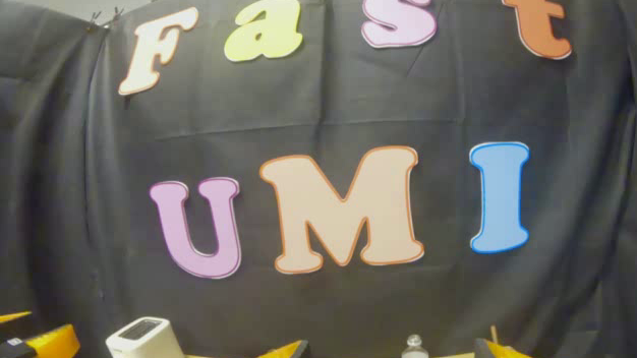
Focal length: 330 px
The distance from the camera to the surface at [327, 174] is 76.3 cm.
In camera coordinates, the surface at [379, 65] has a depth of 73.9 cm.
Looking through the camera, the surface at [356, 75] is about 74.7 cm away.
